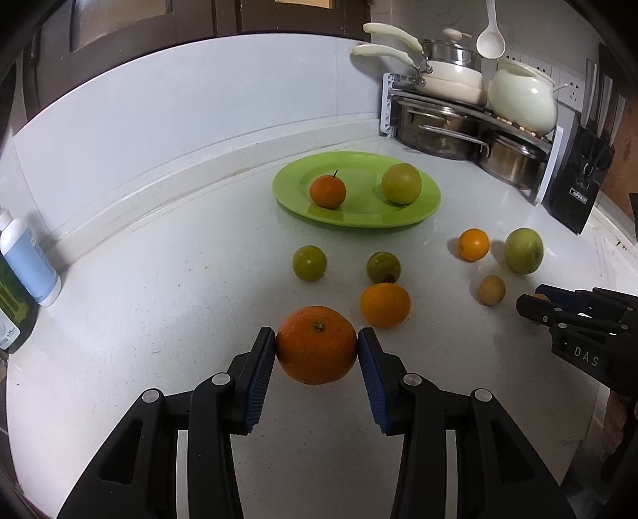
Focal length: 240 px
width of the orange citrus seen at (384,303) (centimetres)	3.6
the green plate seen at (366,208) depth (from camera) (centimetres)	27.7
